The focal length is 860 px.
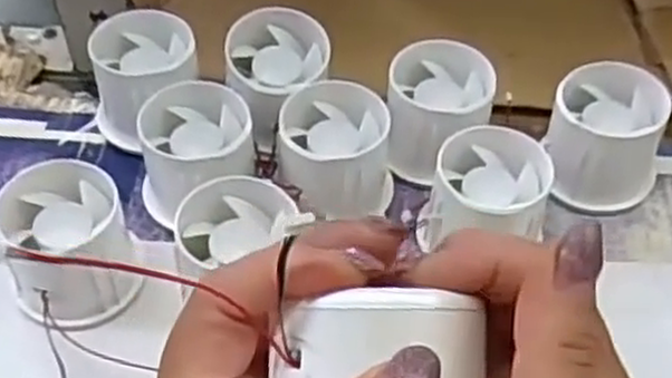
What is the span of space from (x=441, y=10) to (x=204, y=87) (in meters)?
0.195

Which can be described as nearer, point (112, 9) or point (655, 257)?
point (655, 257)

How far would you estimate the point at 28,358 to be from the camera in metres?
0.357

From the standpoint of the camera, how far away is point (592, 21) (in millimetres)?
522

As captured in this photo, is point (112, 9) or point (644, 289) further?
point (112, 9)

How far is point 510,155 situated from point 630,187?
73 millimetres

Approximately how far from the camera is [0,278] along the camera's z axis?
0.380 meters

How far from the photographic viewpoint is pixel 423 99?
1.392ft

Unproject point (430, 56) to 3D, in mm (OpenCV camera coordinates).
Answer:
(47, -66, 432)

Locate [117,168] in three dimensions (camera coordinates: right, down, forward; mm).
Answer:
(-112, -10, 442)

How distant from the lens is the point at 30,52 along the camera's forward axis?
496 millimetres

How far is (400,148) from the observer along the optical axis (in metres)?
0.432

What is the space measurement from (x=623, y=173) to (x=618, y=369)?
8.20 inches

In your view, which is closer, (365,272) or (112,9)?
(365,272)

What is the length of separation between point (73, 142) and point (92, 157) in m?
0.014

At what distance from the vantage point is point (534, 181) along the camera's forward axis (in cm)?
38.4

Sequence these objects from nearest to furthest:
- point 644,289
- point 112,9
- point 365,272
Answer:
point 365,272
point 644,289
point 112,9

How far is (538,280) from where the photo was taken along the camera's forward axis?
203mm

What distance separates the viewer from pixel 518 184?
385 millimetres

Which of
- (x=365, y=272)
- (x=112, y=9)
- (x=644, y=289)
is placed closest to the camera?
(x=365, y=272)

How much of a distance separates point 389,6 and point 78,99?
0.655 feet

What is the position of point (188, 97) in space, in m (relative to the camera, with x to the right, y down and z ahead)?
(-0.069, -0.043, 0.407)

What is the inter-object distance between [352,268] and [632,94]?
255 mm
